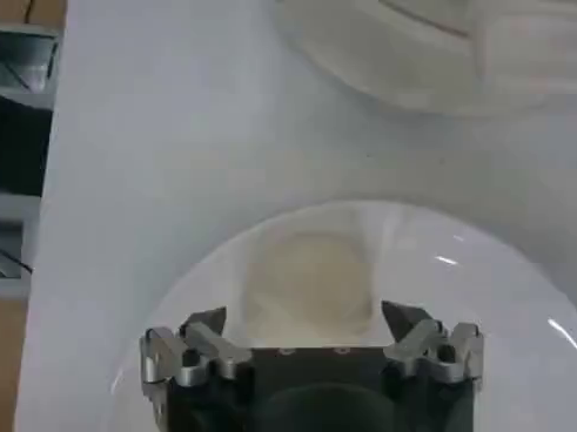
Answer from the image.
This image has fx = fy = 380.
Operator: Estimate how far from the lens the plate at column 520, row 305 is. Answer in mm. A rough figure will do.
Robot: Close to 235 mm.
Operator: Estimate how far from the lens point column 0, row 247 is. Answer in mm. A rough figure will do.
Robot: Close to 734 mm.
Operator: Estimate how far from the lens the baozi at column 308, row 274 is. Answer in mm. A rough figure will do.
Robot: Close to 231 mm.
